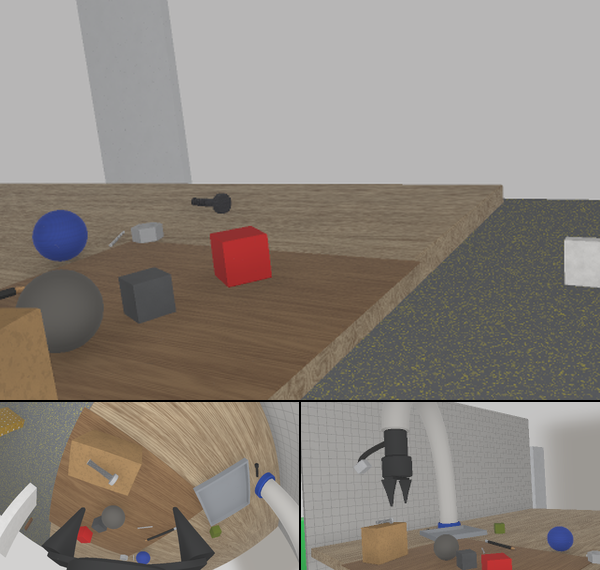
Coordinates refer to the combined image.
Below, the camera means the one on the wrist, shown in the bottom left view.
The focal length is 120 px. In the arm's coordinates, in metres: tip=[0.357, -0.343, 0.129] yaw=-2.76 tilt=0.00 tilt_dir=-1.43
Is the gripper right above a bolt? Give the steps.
Bolt: pixel (103, 472)
Where the gripper would land: (130, 486)
Offset right in the picture ~ -0.030 m
Offset up in the picture ~ 0.027 m
Picture right, in the arm's axes = (cos(yaw), sin(yaw)) = (cos(-2.76), sin(-2.76)) = (-0.928, -0.372)
Picture up, in the arm's axes = (-sin(yaw), cos(yaw)) = (0.372, -0.928)
Move = offset right * picture right + offset up * picture up = -0.030 * (-0.928, -0.372) + 0.027 * (0.372, -0.928) = (0.038, -0.014) m
New position = tip + move = (0.357, -0.343) + (0.038, -0.014) = (0.395, -0.357) m
Length of the move = sqrt(0.038**2 + (-0.014)**2) = 0.040 m
Lined up (within 0.02 m)? 0.040 >= 0.02, so no
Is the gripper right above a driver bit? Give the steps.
Driver bit: pixel (145, 527)
Where the gripper would land: (130, 486)
Offset right in the picture ~ 0.018 m
Offset up in the picture ~ -0.200 m
Picture right, in the arm's axes = (cos(yaw), sin(yaw)) = (cos(-2.76), sin(-2.76)) = (-0.928, -0.372)
Picture up, in the arm's axes = (-sin(yaw), cos(yaw)) = (0.372, -0.928)
Move = offset right * picture right + offset up * picture up = 0.018 * (-0.928, -0.372) + (-0.200) * (0.372, -0.928) = (-0.091, 0.179) m
New position = tip + move = (0.357, -0.343) + (-0.091, 0.179) = (0.266, -0.164) m
Length of the move = sqrt((-0.091)**2 + 0.179**2) = 0.201 m
Lined up (within 0.02 m)? 0.201 >= 0.02, so no
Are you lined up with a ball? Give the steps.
Ball: pixel (113, 516)
Where the gripper would land: (130, 486)
Offset right in the picture ~ -0.050 m
Offset up in the picture ~ -0.103 m
Picture right, in the arm's axes = (cos(yaw), sin(yaw)) = (cos(-2.76), sin(-2.76)) = (-0.928, -0.372)
Picture up, in the arm's axes = (-sin(yaw), cos(yaw)) = (0.372, -0.928)
Move = offset right * picture right + offset up * picture up = -0.050 * (-0.928, -0.372) + (-0.103) * (0.372, -0.928) = (0.008, 0.114) m
New position = tip + move = (0.357, -0.343) + (0.008, 0.114) = (0.365, -0.229) m
Length of the move = sqrt(0.008**2 + 0.114**2) = 0.114 m
Lined up (within 0.02 m)? 0.114 >= 0.02, so no
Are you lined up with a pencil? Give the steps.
Pencil: pixel (161, 534)
Where the gripper would land: (130, 486)
Offset right in the picture ~ 0.067 m
Offset up in the picture ~ -0.237 m
Picture right, in the arm's axes = (cos(yaw), sin(yaw)) = (cos(-2.76), sin(-2.76)) = (-0.928, -0.372)
Picture up, in the arm's axes = (-sin(yaw), cos(yaw)) = (0.372, -0.928)
Move = offset right * picture right + offset up * picture up = 0.067 * (-0.928, -0.372) + (-0.237) * (0.372, -0.928) = (-0.150, 0.195) m
New position = tip + move = (0.357, -0.343) + (-0.150, 0.195) = (0.207, -0.148) m
Length of the move = sqrt((-0.150)**2 + 0.195**2) = 0.246 m
Lined up (within 0.02 m)? 0.246 >= 0.02, so no
